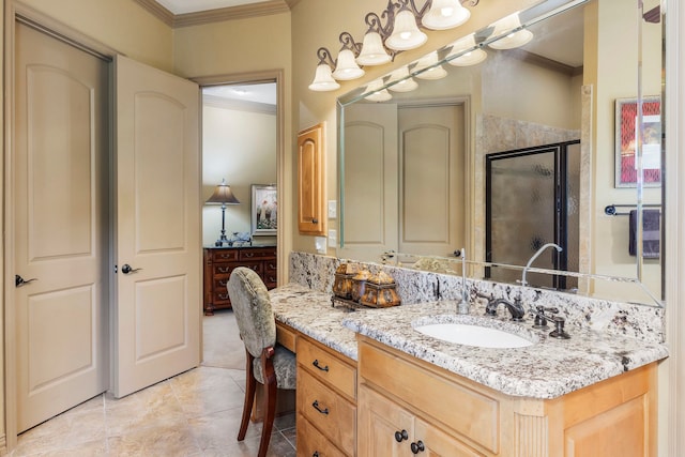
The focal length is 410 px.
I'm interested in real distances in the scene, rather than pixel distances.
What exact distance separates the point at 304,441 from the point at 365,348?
720 millimetres

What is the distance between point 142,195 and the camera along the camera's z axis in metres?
2.82

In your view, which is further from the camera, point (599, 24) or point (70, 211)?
point (70, 211)

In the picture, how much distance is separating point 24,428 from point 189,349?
1099 millimetres

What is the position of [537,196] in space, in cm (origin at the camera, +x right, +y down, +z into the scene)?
(66, -11, 138)

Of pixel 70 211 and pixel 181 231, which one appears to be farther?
pixel 181 231

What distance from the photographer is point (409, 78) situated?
198 centimetres

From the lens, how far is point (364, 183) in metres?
2.30

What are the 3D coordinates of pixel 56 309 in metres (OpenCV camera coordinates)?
(-1.71, 0.49, 2.45)

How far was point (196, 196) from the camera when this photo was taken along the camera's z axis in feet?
10.5

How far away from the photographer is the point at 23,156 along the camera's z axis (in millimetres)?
2242

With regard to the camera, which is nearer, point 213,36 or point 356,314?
point 356,314

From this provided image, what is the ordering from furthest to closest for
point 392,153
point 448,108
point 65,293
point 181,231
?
1. point 181,231
2. point 65,293
3. point 392,153
4. point 448,108

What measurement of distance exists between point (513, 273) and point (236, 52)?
2.65m

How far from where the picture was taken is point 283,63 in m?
2.99

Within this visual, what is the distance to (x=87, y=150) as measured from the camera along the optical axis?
2.64 m

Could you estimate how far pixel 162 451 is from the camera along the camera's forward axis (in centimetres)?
211

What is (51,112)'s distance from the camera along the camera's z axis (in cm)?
241

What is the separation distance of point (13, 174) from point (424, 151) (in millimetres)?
2105

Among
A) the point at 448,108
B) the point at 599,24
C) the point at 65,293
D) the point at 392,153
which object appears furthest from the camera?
the point at 65,293

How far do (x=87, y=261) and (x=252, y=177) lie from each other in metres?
3.22

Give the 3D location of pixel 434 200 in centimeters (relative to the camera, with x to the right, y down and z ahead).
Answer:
(41, -13, 184)

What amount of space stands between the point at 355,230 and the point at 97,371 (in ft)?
6.53
